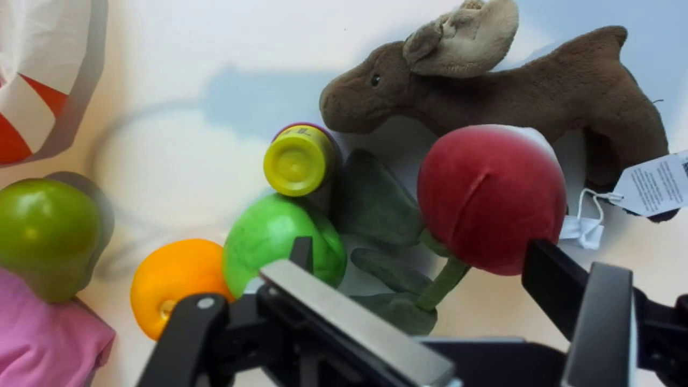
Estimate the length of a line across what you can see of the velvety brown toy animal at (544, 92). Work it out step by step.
Actual size ≈ 17.7 cm
Opposite edges: (371, 53), (660, 119)
Size in pixels = √((660 - 371)² + (119 - 53)²) = 296 px
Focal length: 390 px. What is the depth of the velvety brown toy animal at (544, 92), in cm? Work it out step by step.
Distance from the camera = focal length × actual size / size in pixels = 390 × 17.7 / 296 = 23.3 cm
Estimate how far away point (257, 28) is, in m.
0.28
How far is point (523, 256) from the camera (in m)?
0.18
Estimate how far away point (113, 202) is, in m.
0.30
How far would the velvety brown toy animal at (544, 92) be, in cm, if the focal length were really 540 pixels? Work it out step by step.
Distance from the camera = focal length × actual size / size in pixels = 540 × 17.7 / 296 = 32.3 cm
